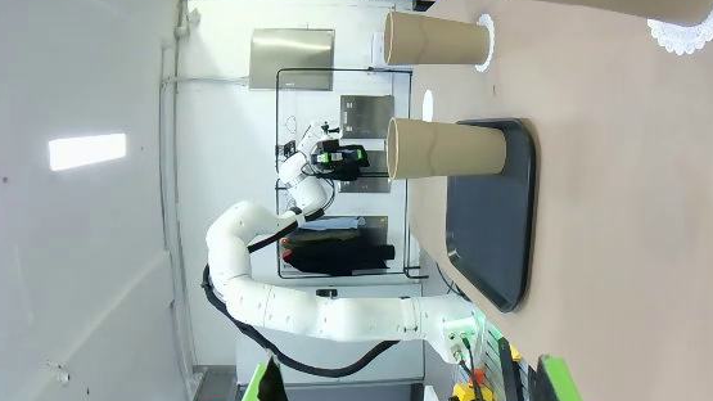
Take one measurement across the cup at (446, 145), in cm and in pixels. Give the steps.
True size ≈ 7.0 cm
Edges: (446, 124), (446, 175)
Apparent size = 175 − 124 = 51 px
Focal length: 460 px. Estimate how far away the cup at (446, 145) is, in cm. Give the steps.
Distance = focal length × true size ÷ apparent size = 460 × 7.0 ÷ 51 = 63.1 cm
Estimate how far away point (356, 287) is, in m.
4.483
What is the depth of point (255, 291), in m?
1.092
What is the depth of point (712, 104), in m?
0.267
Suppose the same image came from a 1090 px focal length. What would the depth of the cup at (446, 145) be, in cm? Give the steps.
Distance = focal length × true size ÷ apparent size = 1090 × 7.0 ÷ 51 = 149.6 cm
